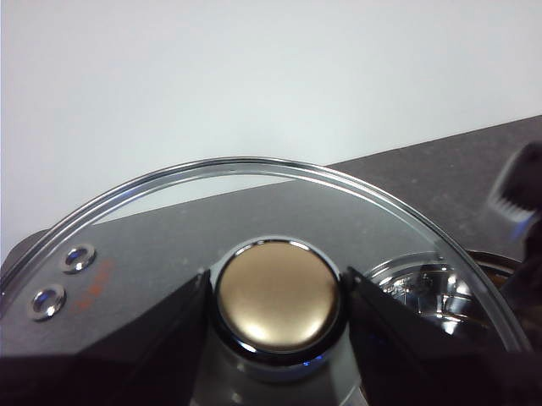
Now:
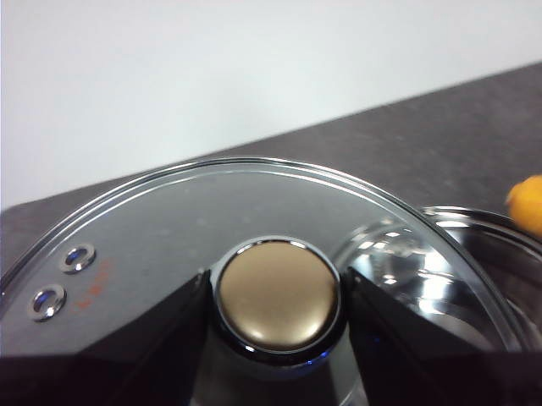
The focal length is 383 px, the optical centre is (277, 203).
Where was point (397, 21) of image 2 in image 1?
[412, 72]
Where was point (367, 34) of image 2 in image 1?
[383, 83]
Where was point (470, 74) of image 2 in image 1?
[482, 122]
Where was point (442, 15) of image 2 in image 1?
[455, 67]
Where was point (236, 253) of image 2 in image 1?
moved
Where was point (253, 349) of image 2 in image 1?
moved
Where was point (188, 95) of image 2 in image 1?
[212, 133]
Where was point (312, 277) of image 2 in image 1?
moved
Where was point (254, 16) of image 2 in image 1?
[278, 64]
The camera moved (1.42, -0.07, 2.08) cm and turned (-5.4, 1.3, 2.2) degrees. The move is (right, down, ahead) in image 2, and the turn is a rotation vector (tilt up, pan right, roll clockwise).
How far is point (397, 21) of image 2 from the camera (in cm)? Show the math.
In image 1: (412, 72)
Lens distortion: small
Without the rotation = (412, 72) rotated by (5.4, -1.3, -2.2) degrees = (401, 26)
Shift in y = 26 − 21 = 5 px, too small to triangulate
Estimated depth ≈ 76.1 cm
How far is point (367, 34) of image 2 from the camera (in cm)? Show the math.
In image 1: (383, 83)
Lens distortion: small
Without the rotation = (383, 83) rotated by (5.4, -1.3, -2.2) degrees = (372, 39)
Shift in x = 372 − 367 = 5 px, too small to triangulate
Estimated depth ≈ 76.4 cm
